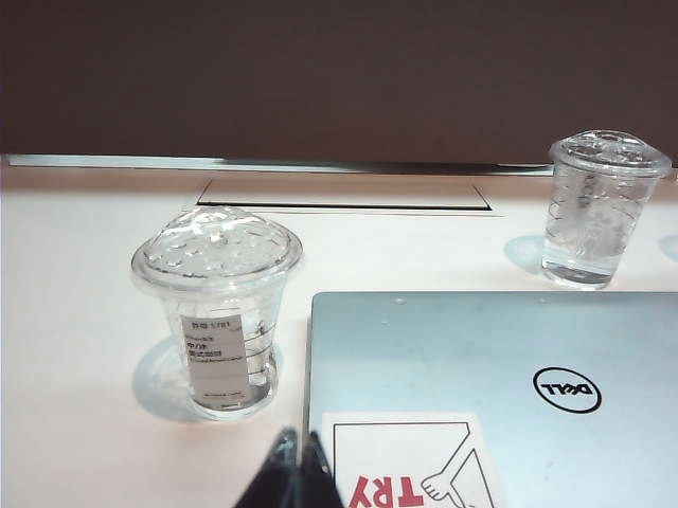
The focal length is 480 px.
Looking through the camera, the surface at (105, 106) is about six hundred seventy-three millimetres away.
Depth-wise, of the surface at (292, 384) and the surface at (122, 254), the nearer is the surface at (292, 384).
The segment joining the surface at (268, 56) and the surface at (292, 384) has a length of four hundred seventy-four millimetres.
The surface at (515, 39) is at a depth of six hundred thirty-five millimetres.
The distance between the lens and the surface at (607, 65) is six hundred fifty-three millimetres.
The range from the camera to the surface at (549, 49) is six hundred forty-two millimetres.
The 3D distance between the surface at (607, 65) and the surface at (515, 39) comes to one hundred thirty-five millimetres.
